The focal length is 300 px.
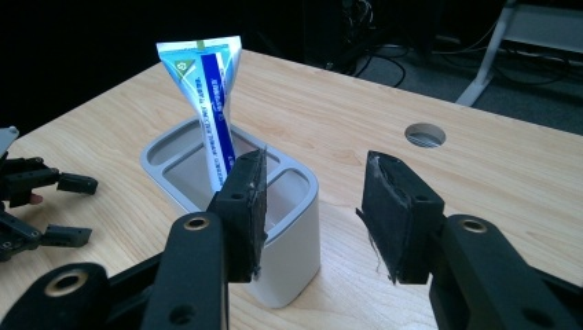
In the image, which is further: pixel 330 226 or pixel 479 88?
pixel 479 88

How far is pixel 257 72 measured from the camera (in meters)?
0.553

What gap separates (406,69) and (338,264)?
168.1 centimetres

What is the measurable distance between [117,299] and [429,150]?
369mm

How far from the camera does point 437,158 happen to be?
354 millimetres

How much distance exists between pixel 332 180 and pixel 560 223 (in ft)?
0.724

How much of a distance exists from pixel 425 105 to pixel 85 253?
0.465 m

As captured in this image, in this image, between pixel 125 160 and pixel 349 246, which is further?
pixel 125 160

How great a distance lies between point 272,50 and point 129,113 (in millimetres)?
1216

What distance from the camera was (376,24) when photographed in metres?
1.800

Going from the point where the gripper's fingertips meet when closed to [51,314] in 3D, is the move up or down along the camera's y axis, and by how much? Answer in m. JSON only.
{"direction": "down", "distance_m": 0.018}

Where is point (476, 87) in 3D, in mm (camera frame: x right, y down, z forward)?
(902, -377, 1444)

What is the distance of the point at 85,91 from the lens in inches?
30.70

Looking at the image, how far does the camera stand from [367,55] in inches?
73.11

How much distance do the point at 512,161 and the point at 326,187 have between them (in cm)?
21.4

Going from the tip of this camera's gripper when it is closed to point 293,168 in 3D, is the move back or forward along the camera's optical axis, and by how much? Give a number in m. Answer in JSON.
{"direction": "forward", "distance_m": 0.102}

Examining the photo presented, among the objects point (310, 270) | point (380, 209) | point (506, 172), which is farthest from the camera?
point (506, 172)

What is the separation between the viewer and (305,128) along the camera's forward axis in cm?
42.2

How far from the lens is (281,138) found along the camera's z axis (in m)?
0.414

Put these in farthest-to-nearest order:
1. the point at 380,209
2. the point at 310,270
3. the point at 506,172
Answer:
the point at 506,172, the point at 310,270, the point at 380,209

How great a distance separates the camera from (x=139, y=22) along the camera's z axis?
2.950 feet

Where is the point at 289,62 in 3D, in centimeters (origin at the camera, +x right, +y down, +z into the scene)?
(-0.3, -19.3, 56.3)

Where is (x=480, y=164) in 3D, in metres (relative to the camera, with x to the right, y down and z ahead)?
(0.217, -0.001, 0.341)

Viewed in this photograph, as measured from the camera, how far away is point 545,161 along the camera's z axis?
0.333 metres

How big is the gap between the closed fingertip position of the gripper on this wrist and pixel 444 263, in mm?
53

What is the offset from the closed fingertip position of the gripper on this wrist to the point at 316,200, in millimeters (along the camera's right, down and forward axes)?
(8, 17, 88)

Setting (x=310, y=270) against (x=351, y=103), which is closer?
(x=310, y=270)
